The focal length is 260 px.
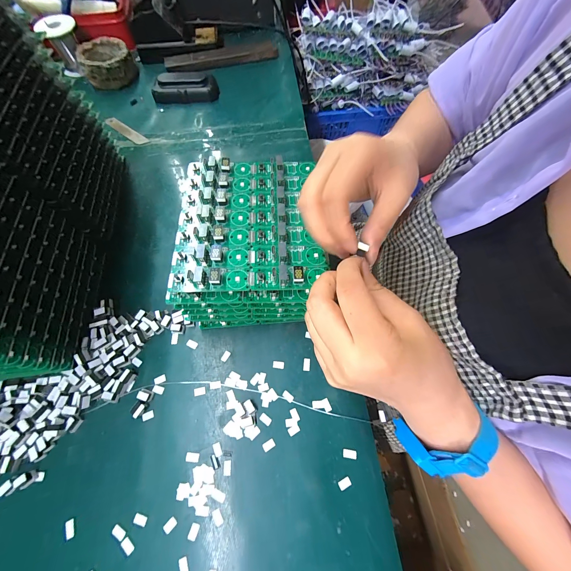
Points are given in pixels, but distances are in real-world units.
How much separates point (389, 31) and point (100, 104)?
3.144 feet

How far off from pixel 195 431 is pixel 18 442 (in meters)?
0.158

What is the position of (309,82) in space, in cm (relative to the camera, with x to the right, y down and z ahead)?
(8.4, -71.8, 90.6)

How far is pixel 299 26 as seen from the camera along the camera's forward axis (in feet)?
2.979

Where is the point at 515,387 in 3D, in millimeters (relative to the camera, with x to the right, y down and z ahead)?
(145, 64, 162)

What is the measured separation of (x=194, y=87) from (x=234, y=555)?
0.604 m

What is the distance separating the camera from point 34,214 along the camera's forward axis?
242 mm

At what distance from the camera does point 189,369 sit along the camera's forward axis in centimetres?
27.2

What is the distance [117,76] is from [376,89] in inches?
34.23

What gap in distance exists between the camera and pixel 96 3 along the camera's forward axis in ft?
1.469

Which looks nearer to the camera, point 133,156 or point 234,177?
point 234,177

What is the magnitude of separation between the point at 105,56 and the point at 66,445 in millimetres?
610

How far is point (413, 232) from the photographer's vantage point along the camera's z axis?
23.7 centimetres

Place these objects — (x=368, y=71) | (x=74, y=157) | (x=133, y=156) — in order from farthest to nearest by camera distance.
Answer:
(x=368, y=71), (x=133, y=156), (x=74, y=157)

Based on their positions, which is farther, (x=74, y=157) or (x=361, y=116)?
(x=361, y=116)

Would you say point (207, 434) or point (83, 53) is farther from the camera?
point (83, 53)

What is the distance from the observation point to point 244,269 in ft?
0.730

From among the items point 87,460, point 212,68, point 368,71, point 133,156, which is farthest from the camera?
point 368,71

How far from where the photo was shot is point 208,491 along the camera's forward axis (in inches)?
9.01

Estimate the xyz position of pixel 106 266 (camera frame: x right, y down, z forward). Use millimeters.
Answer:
(-221, -23, 316)

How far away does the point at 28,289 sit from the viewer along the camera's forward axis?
0.228 meters

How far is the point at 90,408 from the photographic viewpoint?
0.840 ft

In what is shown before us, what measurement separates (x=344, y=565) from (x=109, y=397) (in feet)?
0.833
